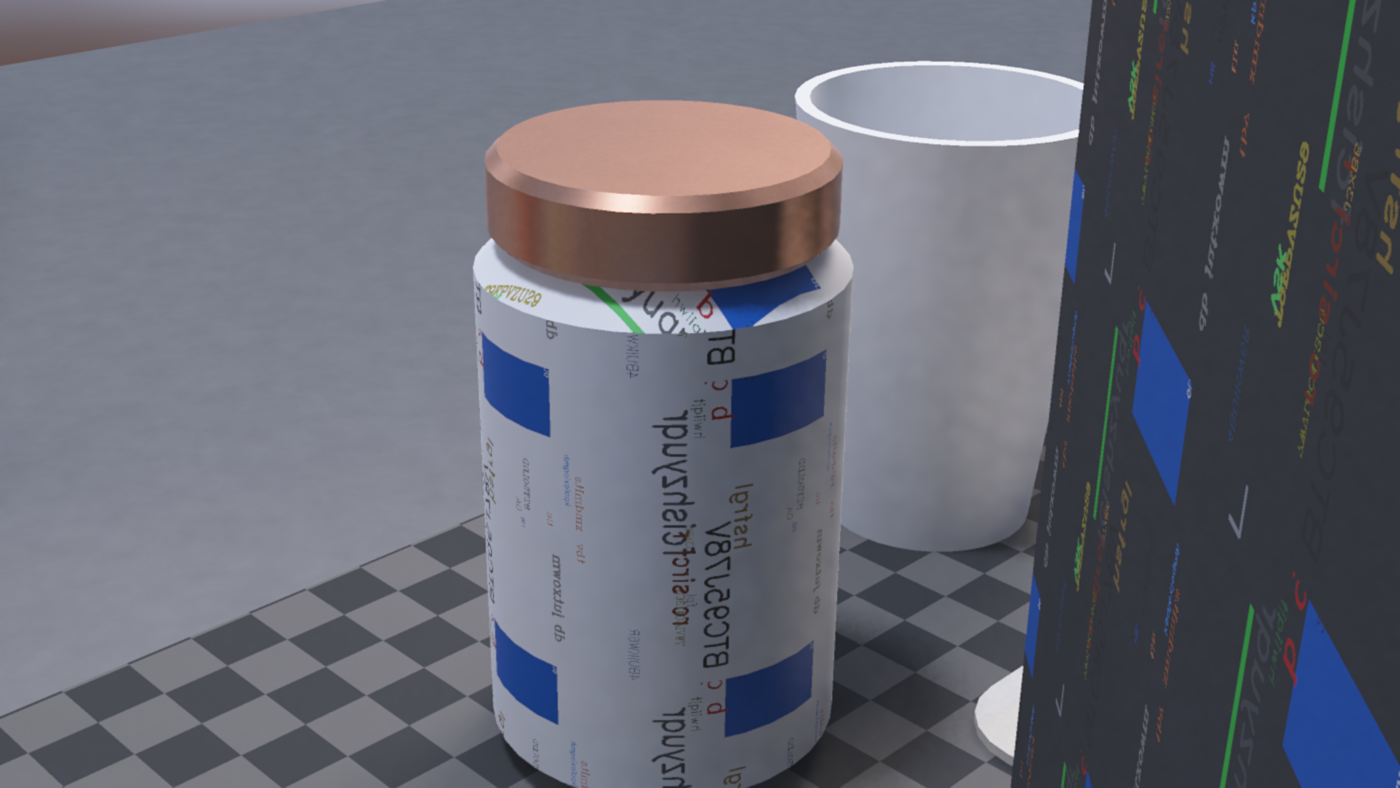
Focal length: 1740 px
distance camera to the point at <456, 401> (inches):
106.5
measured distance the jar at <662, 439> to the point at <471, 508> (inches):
84.6
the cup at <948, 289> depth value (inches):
13.9
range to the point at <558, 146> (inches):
11.0
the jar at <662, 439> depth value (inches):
10.5
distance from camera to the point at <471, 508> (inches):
94.1
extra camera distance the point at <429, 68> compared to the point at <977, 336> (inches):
167.2
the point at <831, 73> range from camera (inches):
15.2
